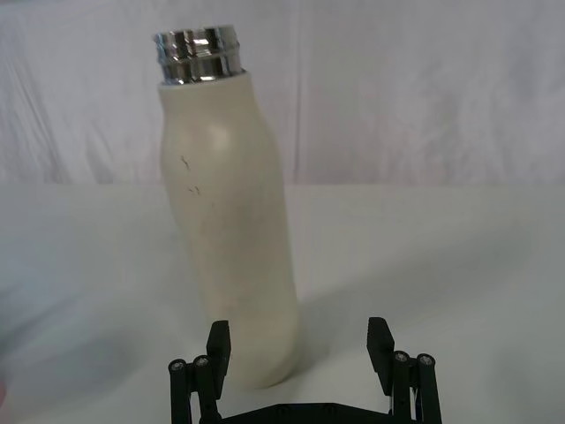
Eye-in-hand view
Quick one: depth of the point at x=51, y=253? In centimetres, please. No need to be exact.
44 cm
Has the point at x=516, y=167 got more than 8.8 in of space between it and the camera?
yep
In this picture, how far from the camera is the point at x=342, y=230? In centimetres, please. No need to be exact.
42 cm
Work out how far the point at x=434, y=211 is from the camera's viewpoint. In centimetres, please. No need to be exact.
43 cm
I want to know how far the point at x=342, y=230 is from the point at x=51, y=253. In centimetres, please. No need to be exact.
37 cm
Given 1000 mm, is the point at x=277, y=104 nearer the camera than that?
yep
